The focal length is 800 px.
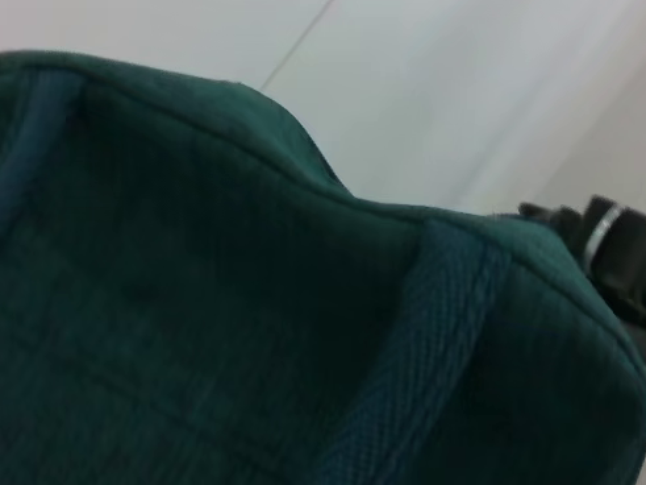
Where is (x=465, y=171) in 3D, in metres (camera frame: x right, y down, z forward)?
(0.205, -0.102, 1.161)

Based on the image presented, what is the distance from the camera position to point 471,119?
1044 millimetres

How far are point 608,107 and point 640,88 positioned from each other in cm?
7.1

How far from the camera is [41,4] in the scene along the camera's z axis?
1.484 feet

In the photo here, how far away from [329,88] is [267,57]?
0.110 metres

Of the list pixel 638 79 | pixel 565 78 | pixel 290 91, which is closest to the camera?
pixel 290 91

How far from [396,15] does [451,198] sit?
19.24 inches

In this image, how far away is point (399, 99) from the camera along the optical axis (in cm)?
85.2

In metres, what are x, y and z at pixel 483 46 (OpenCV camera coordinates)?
(0.185, -0.226, 0.925)

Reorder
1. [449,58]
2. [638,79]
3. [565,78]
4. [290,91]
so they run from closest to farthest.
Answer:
1. [290,91]
2. [449,58]
3. [565,78]
4. [638,79]

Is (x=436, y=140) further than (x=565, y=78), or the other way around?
(x=565, y=78)

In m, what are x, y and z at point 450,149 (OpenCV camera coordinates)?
(0.168, -0.123, 1.056)

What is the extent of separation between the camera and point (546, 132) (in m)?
1.359

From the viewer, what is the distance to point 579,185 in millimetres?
1591

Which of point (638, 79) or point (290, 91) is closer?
point (290, 91)

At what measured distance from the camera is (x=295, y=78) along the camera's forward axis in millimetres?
685

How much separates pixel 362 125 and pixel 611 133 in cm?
93.4

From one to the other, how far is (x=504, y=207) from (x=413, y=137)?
0.559m

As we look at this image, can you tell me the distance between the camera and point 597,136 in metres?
1.598

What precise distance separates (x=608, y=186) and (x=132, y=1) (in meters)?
1.277

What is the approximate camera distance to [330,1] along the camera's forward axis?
651mm

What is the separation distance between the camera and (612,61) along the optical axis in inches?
54.95

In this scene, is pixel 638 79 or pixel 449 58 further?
pixel 638 79
